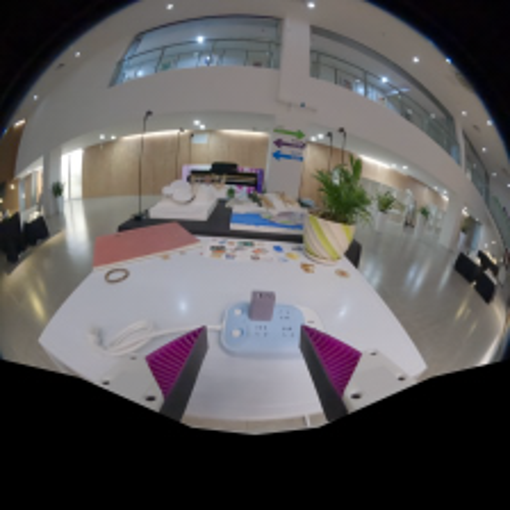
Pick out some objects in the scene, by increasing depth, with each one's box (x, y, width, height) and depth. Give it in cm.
1. light blue power strip: [221, 303, 84, 54], 29.9 cm
2. potted green plant: [303, 155, 68, 109], 55.9 cm
3. red folder: [93, 223, 107, 46], 58.2 cm
4. potted green plant: [376, 191, 20, 41], 424.5 cm

